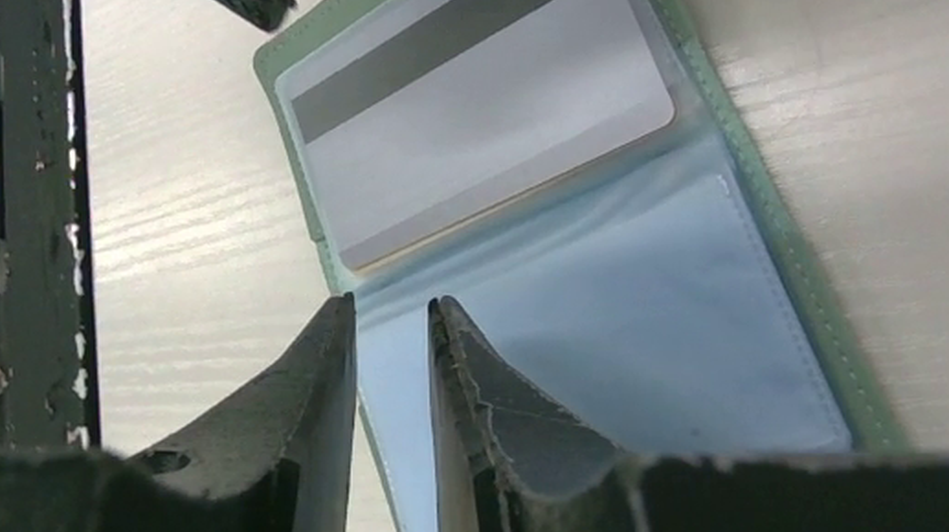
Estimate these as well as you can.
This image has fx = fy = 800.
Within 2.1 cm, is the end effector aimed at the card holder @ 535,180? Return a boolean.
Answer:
False
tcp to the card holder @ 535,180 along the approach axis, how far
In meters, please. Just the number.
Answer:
0.039
